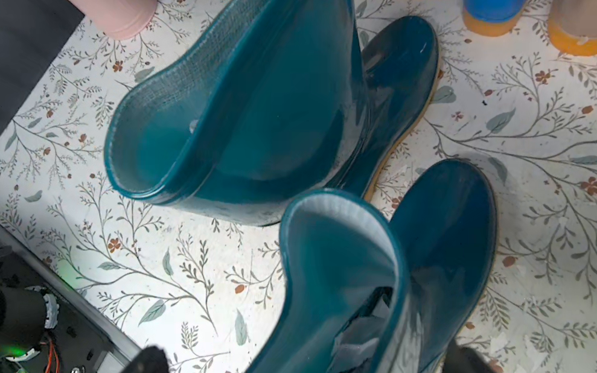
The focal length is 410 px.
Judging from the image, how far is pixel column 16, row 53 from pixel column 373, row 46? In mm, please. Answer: ~558 mm.
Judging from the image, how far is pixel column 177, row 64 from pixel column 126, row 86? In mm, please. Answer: ~428 mm.
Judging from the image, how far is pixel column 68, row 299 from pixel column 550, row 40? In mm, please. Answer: ~575 mm.
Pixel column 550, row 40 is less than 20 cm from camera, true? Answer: No.
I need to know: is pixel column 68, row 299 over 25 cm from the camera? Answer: Yes.
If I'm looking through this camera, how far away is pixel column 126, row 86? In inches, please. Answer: ~21.7 in.
